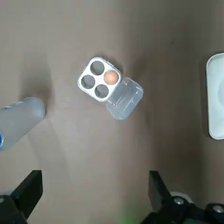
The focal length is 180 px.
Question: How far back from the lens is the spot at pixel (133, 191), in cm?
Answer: Approximately 63.4 centimetres

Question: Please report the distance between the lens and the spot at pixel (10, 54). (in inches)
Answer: Approximately 20.4 inches

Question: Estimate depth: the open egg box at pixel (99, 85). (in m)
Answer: Approximately 0.524 metres

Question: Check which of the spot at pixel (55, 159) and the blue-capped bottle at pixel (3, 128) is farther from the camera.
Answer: The spot at pixel (55, 159)

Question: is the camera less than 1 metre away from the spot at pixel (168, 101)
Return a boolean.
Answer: True

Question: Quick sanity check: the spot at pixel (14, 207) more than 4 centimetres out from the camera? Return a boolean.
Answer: True

